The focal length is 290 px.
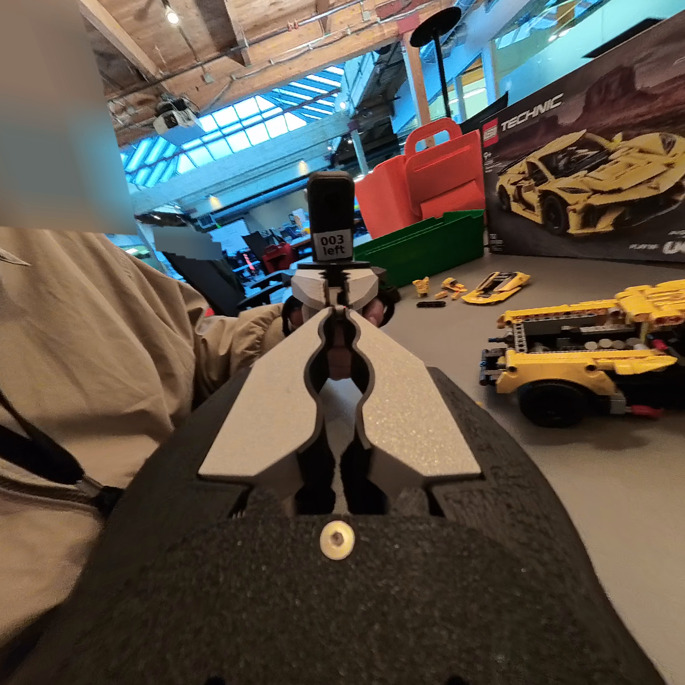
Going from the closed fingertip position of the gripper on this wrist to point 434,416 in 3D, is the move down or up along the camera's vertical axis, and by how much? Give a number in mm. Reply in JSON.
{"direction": "down", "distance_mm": 35}

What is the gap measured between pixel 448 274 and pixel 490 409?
0.45m

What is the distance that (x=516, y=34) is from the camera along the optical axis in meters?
4.28

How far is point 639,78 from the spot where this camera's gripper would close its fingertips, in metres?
0.49

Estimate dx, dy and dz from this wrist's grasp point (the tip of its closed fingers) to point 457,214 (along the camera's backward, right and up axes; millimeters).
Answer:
(-596, 300, 318)

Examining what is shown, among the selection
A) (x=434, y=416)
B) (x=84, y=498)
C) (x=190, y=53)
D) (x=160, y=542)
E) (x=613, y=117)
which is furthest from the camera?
(x=190, y=53)

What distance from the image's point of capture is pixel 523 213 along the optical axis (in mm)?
545

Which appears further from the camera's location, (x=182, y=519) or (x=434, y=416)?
(x=434, y=416)

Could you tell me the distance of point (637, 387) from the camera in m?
0.21

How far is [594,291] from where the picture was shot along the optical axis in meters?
0.38

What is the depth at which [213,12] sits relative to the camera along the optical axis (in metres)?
3.44

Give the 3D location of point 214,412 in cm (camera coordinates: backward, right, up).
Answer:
(-7.9, -3.5, -1.9)

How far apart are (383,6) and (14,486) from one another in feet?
20.64

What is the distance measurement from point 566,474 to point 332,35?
5.91 metres

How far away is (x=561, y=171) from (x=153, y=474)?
0.63m

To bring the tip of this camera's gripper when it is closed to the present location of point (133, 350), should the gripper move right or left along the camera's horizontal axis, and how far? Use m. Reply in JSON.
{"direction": "left", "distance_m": 0.214}

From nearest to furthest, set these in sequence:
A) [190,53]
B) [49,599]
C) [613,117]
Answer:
1. [49,599]
2. [613,117]
3. [190,53]

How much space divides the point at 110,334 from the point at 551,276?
1.979 ft

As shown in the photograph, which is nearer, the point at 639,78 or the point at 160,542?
the point at 160,542

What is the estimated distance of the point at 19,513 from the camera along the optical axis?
0.18 meters

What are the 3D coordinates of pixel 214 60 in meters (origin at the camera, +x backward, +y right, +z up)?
(-4.036, -1.791, 3.956)

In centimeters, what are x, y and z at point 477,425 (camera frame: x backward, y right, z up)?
(-7.5, 3.6, -2.2)

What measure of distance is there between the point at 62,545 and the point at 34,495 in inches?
1.49

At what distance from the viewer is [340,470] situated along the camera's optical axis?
0.856 feet

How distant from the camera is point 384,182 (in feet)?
2.76

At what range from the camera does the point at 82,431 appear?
0.24m
